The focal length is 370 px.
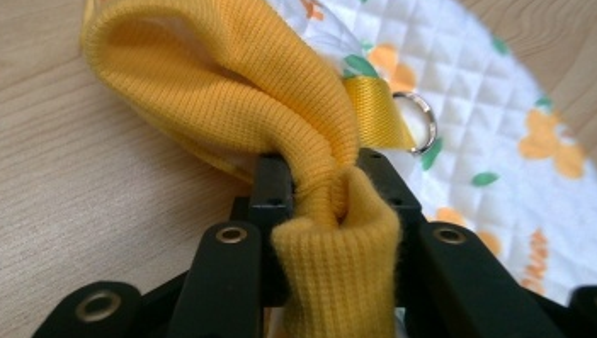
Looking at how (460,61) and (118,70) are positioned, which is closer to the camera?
(118,70)

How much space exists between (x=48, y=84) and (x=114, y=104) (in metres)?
0.025

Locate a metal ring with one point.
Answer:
(419,118)

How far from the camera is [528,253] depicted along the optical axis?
12.1cm

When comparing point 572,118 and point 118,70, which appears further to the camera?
point 572,118

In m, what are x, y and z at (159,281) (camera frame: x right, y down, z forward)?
(-0.044, 0.035, 0.114)

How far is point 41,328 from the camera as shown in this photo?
5.2cm

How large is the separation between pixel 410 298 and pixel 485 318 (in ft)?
0.080

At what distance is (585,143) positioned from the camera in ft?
0.606

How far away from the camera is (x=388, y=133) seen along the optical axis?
11.9 centimetres

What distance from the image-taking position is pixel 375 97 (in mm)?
111

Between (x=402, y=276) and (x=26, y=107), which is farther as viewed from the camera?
(x=26, y=107)

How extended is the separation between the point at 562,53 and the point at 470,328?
0.219 metres

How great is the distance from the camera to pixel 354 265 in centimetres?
6.6

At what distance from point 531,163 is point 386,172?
2.82 inches

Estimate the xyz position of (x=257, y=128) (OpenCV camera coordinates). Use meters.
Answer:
(-0.010, -0.010, 0.093)

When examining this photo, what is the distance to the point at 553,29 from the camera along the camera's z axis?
0.218m

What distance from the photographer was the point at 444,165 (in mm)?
143
